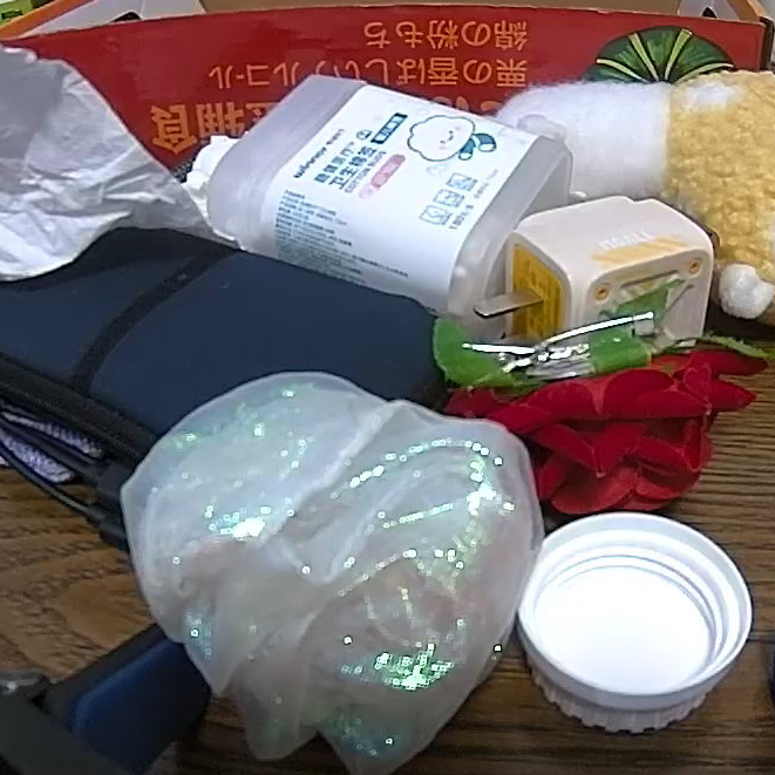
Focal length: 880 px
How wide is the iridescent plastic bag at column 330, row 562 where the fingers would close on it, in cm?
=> My estimate is 5.3 cm.
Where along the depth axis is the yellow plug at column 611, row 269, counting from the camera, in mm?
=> Looks like 192 mm.
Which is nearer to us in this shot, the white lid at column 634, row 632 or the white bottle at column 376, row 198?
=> The nearer one is the white lid.
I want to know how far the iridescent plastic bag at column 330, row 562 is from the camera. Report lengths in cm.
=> 9.8 cm or so.
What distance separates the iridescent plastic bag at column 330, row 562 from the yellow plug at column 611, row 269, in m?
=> My estimate is 0.115 m.
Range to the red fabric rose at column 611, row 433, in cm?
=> Depth: 15.9 cm.
